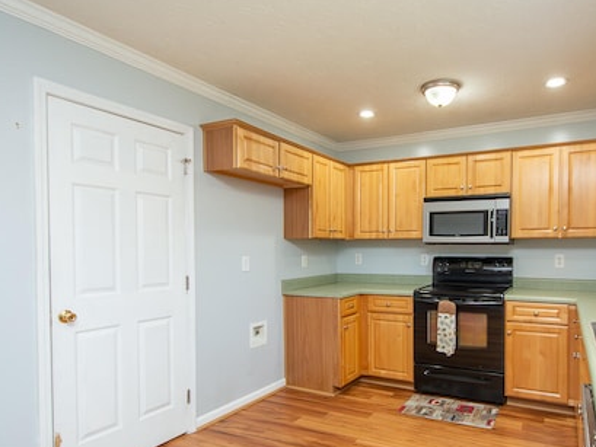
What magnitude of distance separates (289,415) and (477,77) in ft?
9.25

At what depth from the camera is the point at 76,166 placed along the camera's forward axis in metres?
2.42

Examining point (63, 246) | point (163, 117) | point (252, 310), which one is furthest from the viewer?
point (252, 310)

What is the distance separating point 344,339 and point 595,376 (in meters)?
2.46

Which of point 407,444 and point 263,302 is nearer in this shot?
point 407,444

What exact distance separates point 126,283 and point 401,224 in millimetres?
2433

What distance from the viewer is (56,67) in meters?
2.38

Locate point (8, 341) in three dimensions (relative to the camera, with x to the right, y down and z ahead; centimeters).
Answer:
(-134, 57, 211)

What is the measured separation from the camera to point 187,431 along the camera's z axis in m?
2.90

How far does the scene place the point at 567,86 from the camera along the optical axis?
2823mm

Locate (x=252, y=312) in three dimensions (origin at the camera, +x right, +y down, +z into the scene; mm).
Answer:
(-359, 751, 3476)

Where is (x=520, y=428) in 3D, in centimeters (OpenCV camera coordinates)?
(157, 145, 262)

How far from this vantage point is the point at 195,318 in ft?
9.85

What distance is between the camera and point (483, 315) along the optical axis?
3.12 metres

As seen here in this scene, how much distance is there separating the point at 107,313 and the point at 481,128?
135 inches

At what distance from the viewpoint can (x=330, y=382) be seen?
348 centimetres

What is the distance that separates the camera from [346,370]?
3.50m

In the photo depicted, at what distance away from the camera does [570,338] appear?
110 inches

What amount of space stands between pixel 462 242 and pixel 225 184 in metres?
2.08

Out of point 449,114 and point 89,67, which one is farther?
point 449,114

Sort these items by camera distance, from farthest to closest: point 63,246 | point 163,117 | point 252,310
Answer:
point 252,310 → point 163,117 → point 63,246

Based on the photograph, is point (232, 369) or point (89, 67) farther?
point (232, 369)

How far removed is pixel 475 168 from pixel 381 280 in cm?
153
